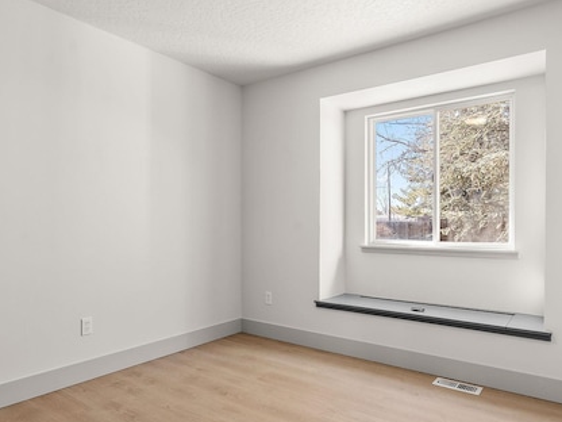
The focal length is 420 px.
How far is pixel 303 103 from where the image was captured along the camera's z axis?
3932 mm

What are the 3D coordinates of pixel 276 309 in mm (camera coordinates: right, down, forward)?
(-47, 954, 4049)

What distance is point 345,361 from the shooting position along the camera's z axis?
3.38 metres

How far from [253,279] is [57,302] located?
1877 millimetres

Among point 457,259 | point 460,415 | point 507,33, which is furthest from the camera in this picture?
point 457,259

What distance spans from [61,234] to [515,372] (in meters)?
3.17

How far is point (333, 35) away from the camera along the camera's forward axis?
10.5 ft

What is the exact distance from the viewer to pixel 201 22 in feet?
9.81

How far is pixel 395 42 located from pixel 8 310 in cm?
330

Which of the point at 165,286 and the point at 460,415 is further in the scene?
the point at 165,286

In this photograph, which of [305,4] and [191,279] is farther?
[191,279]

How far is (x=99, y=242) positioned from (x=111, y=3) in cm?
163

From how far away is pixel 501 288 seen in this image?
327 cm

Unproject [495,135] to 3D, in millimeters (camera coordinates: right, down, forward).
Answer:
(1719, -599, 3403)

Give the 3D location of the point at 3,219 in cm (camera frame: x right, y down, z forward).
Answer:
(-170, 6, 256)

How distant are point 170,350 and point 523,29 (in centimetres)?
355

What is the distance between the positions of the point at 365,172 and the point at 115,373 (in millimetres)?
2762

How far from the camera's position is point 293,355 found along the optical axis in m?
3.54

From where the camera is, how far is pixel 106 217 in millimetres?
3136

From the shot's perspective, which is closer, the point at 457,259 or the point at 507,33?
the point at 507,33

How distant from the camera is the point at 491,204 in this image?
3409 millimetres

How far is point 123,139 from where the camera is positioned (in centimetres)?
328

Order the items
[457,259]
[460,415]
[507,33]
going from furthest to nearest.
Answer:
1. [457,259]
2. [507,33]
3. [460,415]
